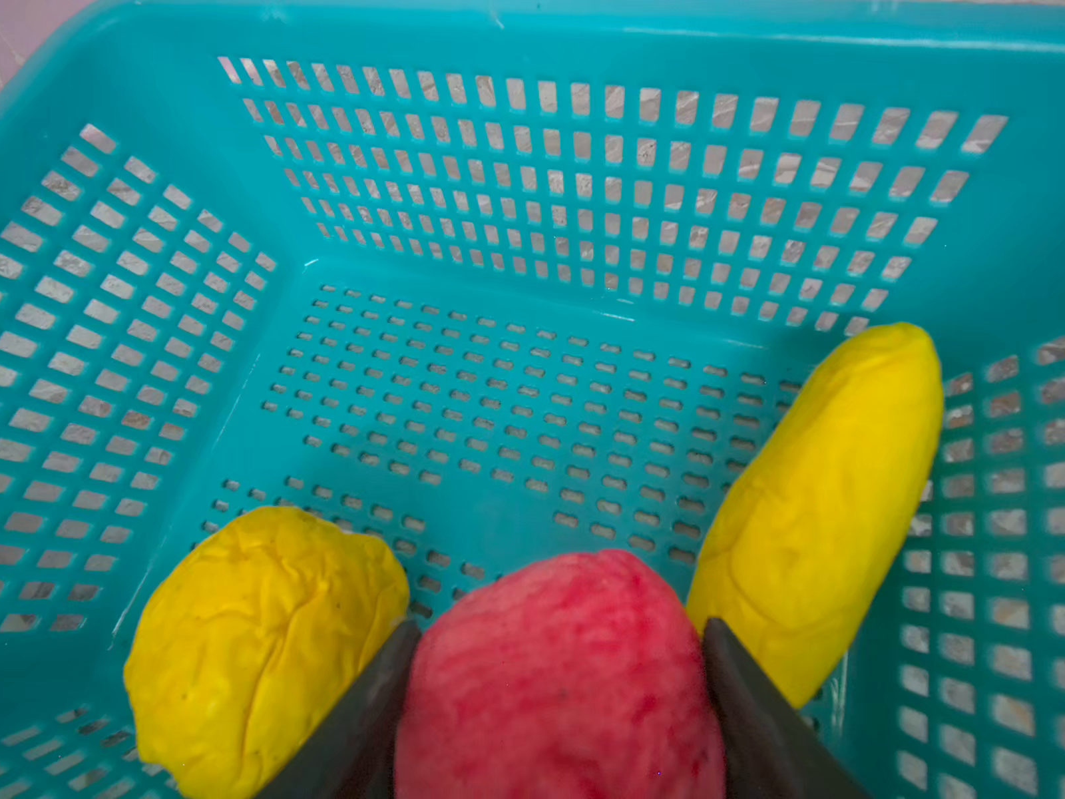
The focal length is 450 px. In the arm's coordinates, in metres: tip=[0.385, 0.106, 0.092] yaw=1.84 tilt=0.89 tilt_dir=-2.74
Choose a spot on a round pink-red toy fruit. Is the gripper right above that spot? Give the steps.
Round pink-red toy fruit: pixel (562, 691)
Going straight down, the gripper lands at: (556, 646)
Offset right in the image ≈ 0.004 m
Offset up in the image ≈ -0.005 m
Image right, in the arm's axes = (cos(yaw), sin(yaw)) = (cos(1.84), sin(1.84)) = (-0.266, 0.964)
Image up, in the arm's axes = (-sin(yaw), cos(yaw)) = (-0.964, -0.266)
Move = offset right × image right + offset up × image up = 0.004 × (-0.266, 0.964) + (-0.005) × (-0.964, -0.266) = (0.004, 0.005) m
New position = tip + move = (0.385, 0.106) + (0.004, 0.005) = (0.389, 0.111) m
Distance to move = √(0.004² + 0.005²) = 0.006 m
Lined up (within 0.02 m)? 0.006 < 0.02, so yes
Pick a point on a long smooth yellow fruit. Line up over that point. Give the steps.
Long smooth yellow fruit: pixel (818, 511)
Going straight down, the gripper lands at: (556, 646)
Offset right in the image ≈ 0.068 m
Offset up in the image ≈ 0.029 m
Image right, in the arm's axes = (cos(yaw), sin(yaw)) = (cos(1.84), sin(1.84)) = (-0.266, 0.964)
Image up, in the arm's axes = (-sin(yaw), cos(yaw)) = (-0.964, -0.266)
Move = offset right × image right + offset up × image up = 0.068 × (-0.266, 0.964) + 0.029 × (-0.964, -0.266) = (-0.046, 0.058) m
New position = tip + move = (0.385, 0.106) + (-0.046, 0.058) = (0.339, 0.164) m
Distance to move = √((-0.046)² + 0.058²) = 0.074 m
Lined up already (within 0.02 m)? 0.074 ≥ 0.02, so no
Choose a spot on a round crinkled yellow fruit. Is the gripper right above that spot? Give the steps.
Round crinkled yellow fruit: pixel (264, 644)
Going straight down, the gripper lands at: (556, 646)
Offset right in the image ≈ -0.080 m
Offset up in the image ≈ -0.001 m
Image right, in the arm's axes = (cos(yaw), sin(yaw)) = (cos(1.84), sin(1.84)) = (-0.266, 0.964)
Image up, in the arm's axes = (-sin(yaw), cos(yaw)) = (-0.964, -0.266)
Move = offset right × image right + offset up × image up = -0.080 × (-0.266, 0.964) + (-0.001) × (-0.964, -0.266) = (0.022, -0.077) m
New position = tip + move = (0.385, 0.106) + (0.022, -0.077) = (0.407, 0.029) m
Distance to move = √(0.022² + (-0.077)²) = 0.080 m
Lined up (within 0.02 m)? 0.080 ≥ 0.02, so no
